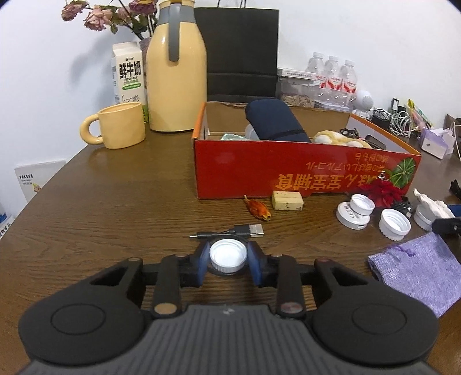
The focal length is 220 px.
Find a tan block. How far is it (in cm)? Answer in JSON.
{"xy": [287, 200], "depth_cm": 22.1}
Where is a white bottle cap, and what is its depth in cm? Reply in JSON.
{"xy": [228, 254], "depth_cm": 15.7}
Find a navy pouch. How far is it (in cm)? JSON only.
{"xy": [274, 121], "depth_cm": 26.3}
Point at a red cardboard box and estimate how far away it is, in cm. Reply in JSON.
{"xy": [302, 173], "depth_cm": 22.3}
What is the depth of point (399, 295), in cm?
5.2
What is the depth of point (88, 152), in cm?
36.7
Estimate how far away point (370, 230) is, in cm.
19.7
